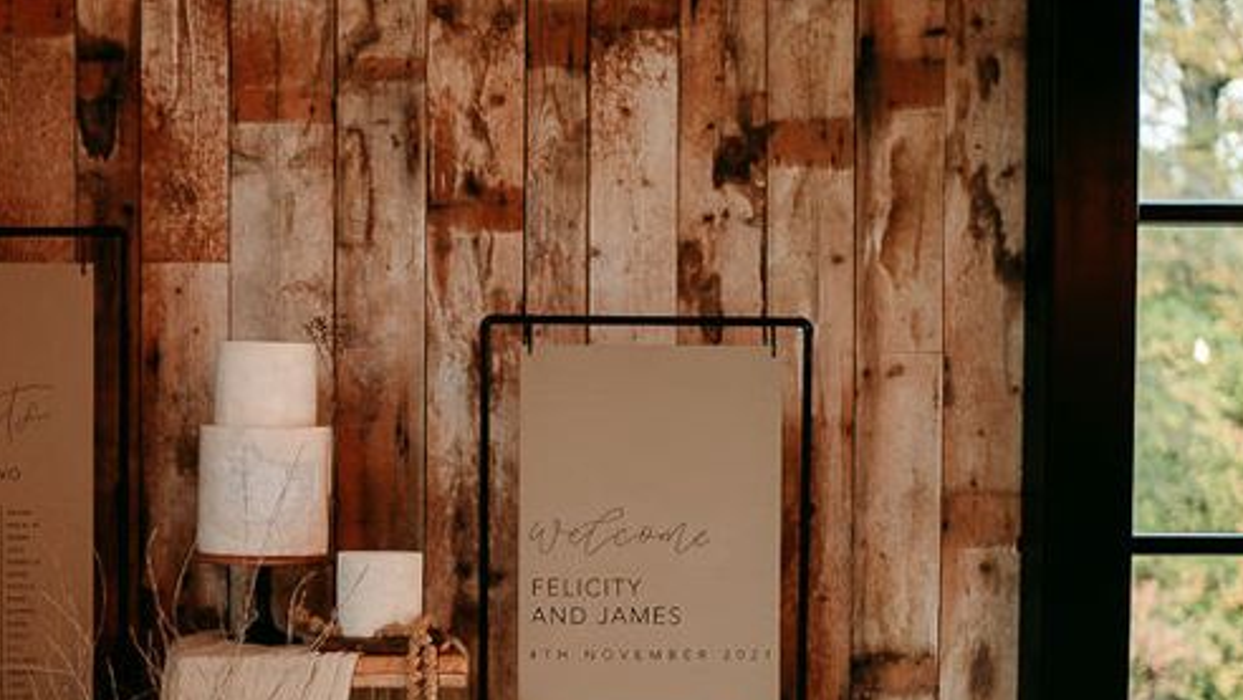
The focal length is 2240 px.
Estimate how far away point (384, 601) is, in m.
3.242
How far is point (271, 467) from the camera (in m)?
3.215
